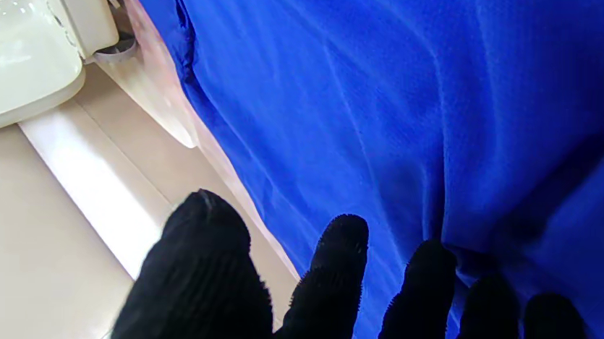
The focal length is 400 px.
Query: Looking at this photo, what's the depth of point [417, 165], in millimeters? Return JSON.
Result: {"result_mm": 170}
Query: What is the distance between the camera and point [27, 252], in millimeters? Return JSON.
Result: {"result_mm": 471}
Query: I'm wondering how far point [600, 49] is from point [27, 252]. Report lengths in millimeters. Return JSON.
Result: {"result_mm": 547}
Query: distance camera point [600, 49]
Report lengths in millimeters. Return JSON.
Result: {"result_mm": 84}
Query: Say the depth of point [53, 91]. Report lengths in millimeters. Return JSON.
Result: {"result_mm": 566}
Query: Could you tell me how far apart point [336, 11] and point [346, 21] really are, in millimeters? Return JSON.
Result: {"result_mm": 7}
